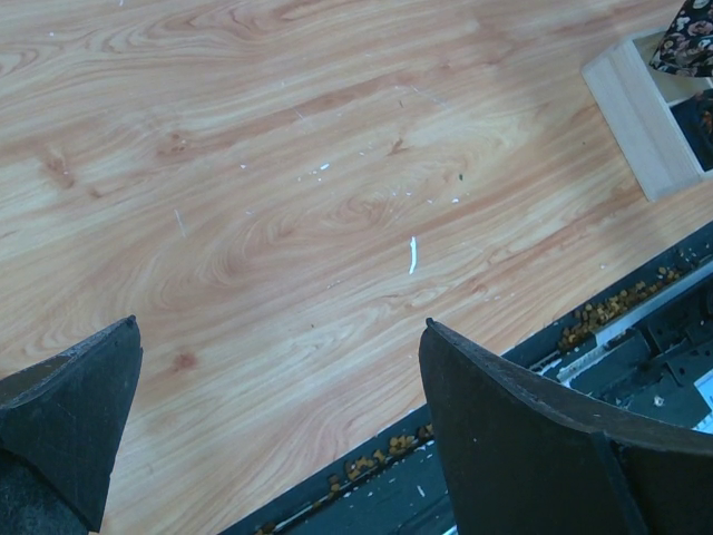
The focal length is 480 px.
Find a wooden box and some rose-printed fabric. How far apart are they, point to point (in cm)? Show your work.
Wooden box: at (635, 91), depth ≈ 47.1 cm
Rose-printed fabric: at (704, 45), depth ≈ 42.8 cm
Difference across the image ≈ 3.9 cm
Depth difference = 47.1 − 42.8 = 4.3 cm
Straight-line distance = √(difference across the image² + depth difference²) = √(3.9² + 4.3²) = 5.8 cm
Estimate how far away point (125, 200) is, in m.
0.364
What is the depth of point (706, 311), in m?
0.463
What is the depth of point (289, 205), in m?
0.396
